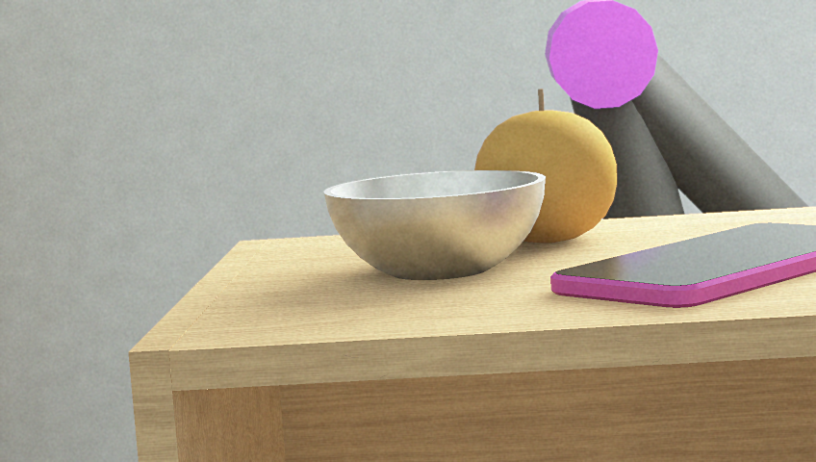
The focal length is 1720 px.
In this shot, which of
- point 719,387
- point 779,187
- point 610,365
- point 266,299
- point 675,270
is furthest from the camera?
point 779,187

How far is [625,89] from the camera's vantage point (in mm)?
1268

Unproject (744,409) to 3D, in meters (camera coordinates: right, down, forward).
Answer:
(0.169, 0.090, 0.867)

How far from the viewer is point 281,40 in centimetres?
382.2

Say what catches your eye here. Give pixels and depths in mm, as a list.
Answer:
- phone (697, 268): 656 mm

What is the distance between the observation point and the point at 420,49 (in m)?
3.65

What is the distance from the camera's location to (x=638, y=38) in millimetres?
1262

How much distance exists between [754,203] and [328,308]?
0.69m

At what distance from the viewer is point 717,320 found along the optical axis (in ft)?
1.96

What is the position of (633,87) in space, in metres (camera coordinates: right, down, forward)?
(0.166, -0.106, 1.267)

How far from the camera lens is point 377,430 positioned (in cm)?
87.9

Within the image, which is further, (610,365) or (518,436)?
(518,436)

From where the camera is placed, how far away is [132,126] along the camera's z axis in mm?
4065

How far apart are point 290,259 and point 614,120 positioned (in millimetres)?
535

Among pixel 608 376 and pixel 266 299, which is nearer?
pixel 266 299

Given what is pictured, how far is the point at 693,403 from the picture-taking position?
86.8 cm

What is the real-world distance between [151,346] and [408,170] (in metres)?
3.11

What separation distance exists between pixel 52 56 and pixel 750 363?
3.48 meters
